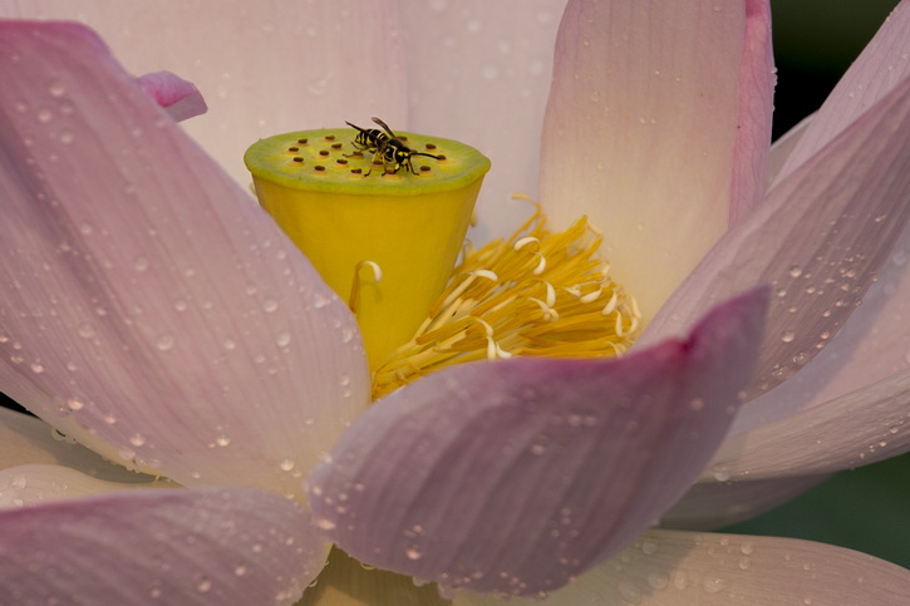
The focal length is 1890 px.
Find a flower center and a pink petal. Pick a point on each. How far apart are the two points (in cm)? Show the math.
Flower center: at (418, 244), depth ≈ 23.4 cm
Pink petal: at (845, 196), depth ≈ 19.8 cm
Offset in the image plane ≈ 4.7 cm
Depth offset = 23.4 - 19.8 = 3.6 cm
Straight-line distance = √(offset in the image plane² + depth offset²) = √(4.7² + 3.6²) = 5.9 cm
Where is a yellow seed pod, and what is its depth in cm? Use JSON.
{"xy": [373, 218], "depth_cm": 23.0}
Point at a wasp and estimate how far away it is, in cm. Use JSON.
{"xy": [385, 147], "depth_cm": 23.5}
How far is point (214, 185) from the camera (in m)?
0.187
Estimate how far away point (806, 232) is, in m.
0.198
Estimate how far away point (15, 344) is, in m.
0.200
